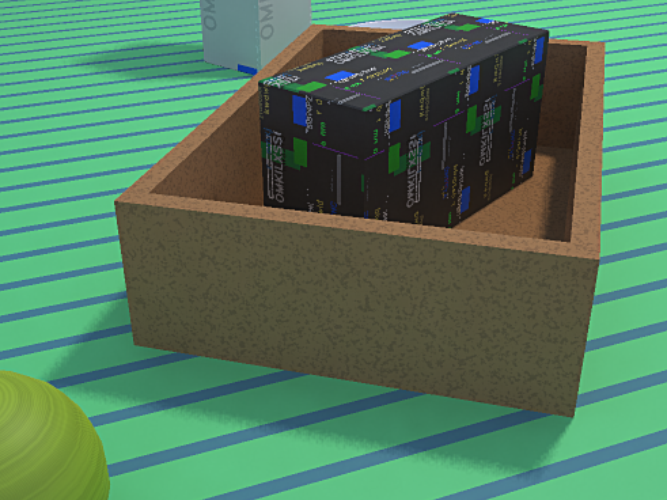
(1) depth of the box near (x=406, y=122)
Use inches. Return JSON.
Solution: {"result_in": 17}
(2) depth of pixel (x=389, y=171)
Use inches. Return JSON.
Solution: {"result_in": 17}
(3) depth of pixel (x=222, y=344)
Use inches. Return JSON.
Solution: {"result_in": 16}
(4) depth of pixel (x=318, y=15)
Use inches. Return JSON.
Solution: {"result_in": 37}
